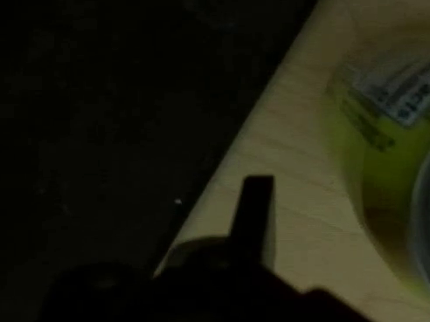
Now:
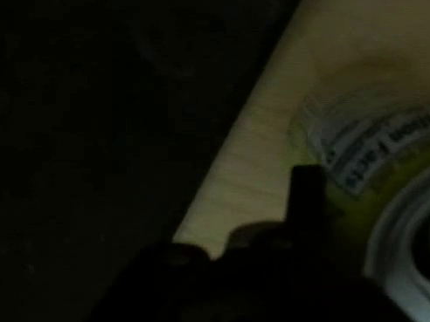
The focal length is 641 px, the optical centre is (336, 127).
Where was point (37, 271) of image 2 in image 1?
[72, 214]
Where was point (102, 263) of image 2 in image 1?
[136, 209]
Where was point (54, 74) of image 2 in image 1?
[99, 19]
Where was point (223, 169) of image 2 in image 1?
[258, 124]
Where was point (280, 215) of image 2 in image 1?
[311, 173]
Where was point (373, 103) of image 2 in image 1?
[416, 52]
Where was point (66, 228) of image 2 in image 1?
[103, 172]
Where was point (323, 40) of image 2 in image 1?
[364, 0]
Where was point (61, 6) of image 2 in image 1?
out of view
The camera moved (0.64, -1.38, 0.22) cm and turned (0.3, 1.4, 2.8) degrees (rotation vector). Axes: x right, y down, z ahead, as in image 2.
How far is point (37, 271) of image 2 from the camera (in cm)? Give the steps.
In image 1: (72, 214)
Lens distortion: small
Corrected for the turn = (72, 214) rotated by (-0.3, -1.4, -2.8) degrees = (58, 232)
Disparity in y = 232 − 271 = -39 px
Pixels from centre = 232 − 127 = 105 px
Depth = (focal length × move down − pixels from centre × move ahead) ÷ disparity = (641 × (-1.38) − 105 × 0.22) ÷ (-39) = (-884.58 − 23.1) ÷ (-39) = -907.68 ÷ (-39) = 23.3 cm
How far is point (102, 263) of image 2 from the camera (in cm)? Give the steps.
In image 1: (136, 209)
Lens distortion: small
Corrected for the turn = (136, 209) rotated by (-0.3, -1.4, -2.8) degrees = (123, 223)
Disparity in y = 223 − 263 = -40 px
Pixels from centre = 223 − 127 = 96 px
Depth = (focal length × move down − pixels from centre × move ahead) ÷ disparity = (641 × (-1.38) − 96 × 0.22) ÷ (-40) = (-884.58 − 21.12) ÷ (-40) = -905.7 ÷ (-40) = 22.6 cm
